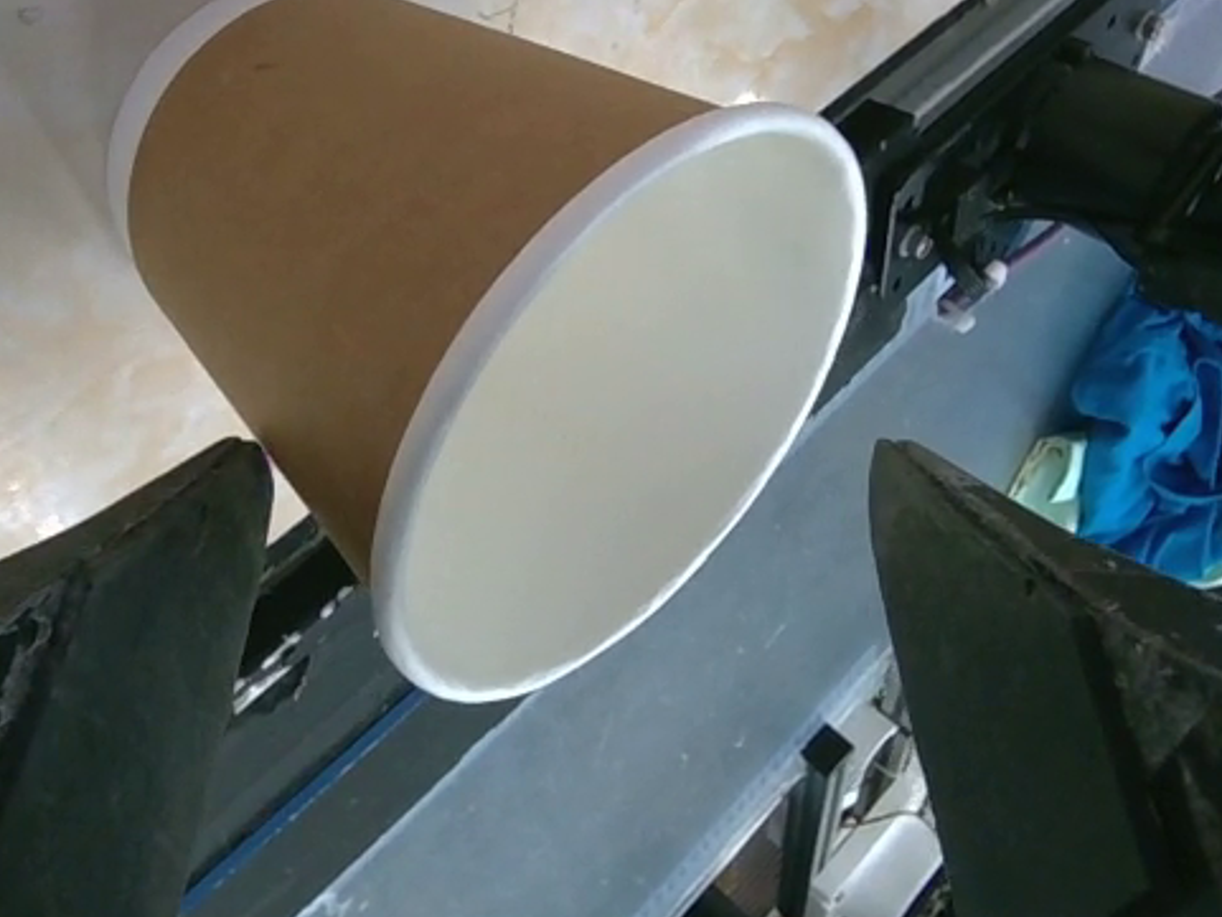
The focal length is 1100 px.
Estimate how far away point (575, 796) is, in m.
0.459
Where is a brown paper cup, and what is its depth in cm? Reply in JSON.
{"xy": [496, 262], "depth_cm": 11.3}
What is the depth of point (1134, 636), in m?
0.081
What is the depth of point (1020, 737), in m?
0.099
